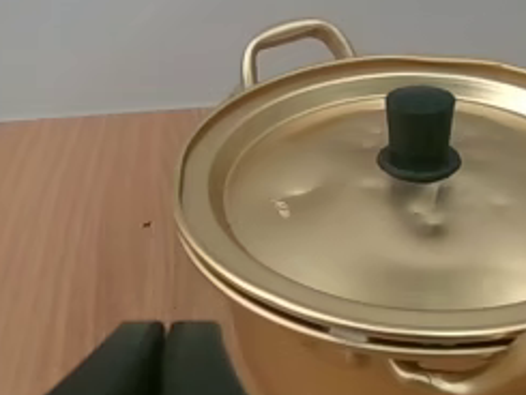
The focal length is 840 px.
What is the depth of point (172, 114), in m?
0.49
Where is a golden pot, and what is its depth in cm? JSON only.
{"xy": [426, 232], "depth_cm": 25.5}
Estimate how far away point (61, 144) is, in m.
0.47
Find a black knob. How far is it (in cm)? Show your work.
Location: (421, 153)
Opposite edges: (419, 86), (419, 181)
Span in the image = 181 - 86 = 95 px
Real span ≈ 3.1 cm
Depth = focal length × real span / span in the image = 840 × 3.1 / 95 = 27.4 cm
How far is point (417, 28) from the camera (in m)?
0.48
